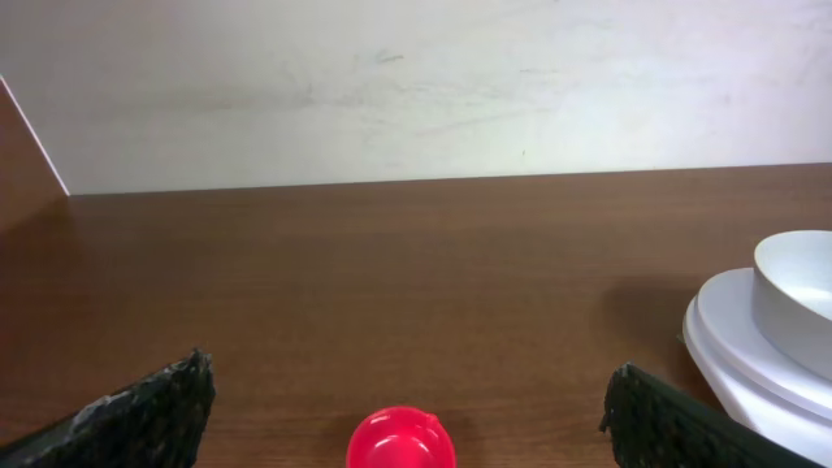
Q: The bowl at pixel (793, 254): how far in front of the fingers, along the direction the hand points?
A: About 18.7 cm.
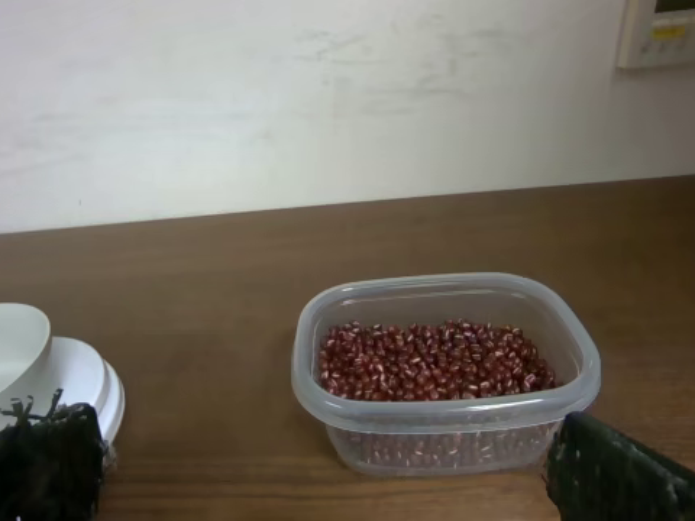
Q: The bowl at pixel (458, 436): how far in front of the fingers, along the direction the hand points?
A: About 10.6 cm.
